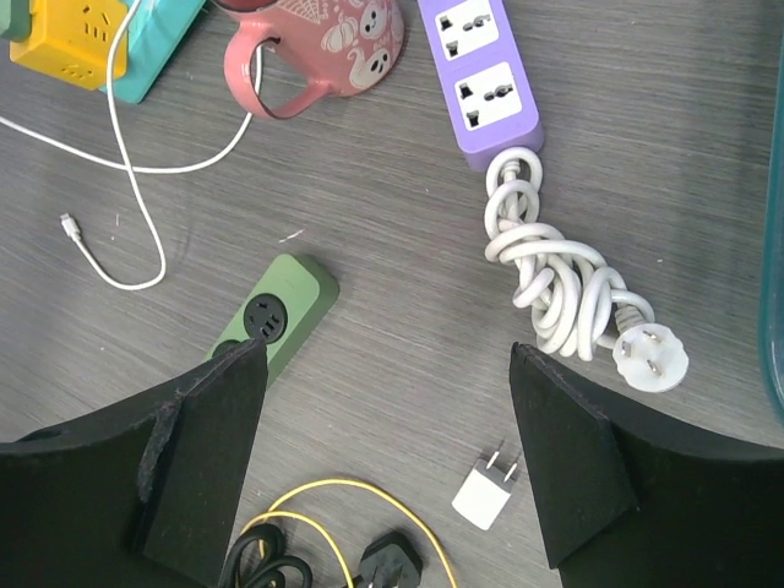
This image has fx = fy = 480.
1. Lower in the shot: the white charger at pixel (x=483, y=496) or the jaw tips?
The white charger at pixel (x=483, y=496).
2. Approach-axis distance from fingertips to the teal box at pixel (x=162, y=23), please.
About 32.6 centimetres.
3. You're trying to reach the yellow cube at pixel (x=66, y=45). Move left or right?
Left.
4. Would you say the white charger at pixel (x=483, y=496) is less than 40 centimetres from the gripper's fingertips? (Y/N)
Y.
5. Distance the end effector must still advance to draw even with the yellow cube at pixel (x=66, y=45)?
About 27.9 centimetres.
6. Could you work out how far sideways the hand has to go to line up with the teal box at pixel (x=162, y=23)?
18.4 centimetres to the left.
